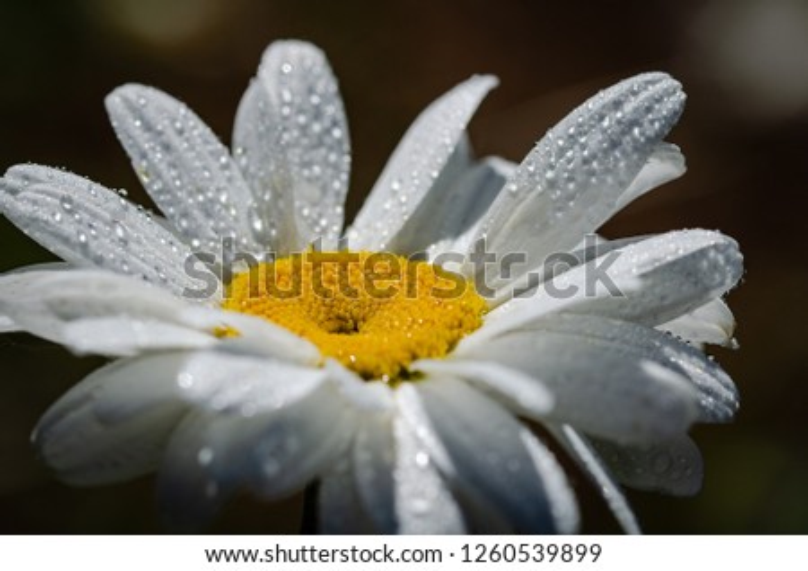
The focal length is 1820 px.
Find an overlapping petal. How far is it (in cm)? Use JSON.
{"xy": [582, 169], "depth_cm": 16.2}
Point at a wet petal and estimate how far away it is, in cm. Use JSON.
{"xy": [631, 284], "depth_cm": 14.4}
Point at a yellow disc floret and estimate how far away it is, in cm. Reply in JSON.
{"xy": [363, 307], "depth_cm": 16.2}
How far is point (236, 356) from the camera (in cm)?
13.6
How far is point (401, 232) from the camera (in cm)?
18.0
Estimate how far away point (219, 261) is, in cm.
17.1
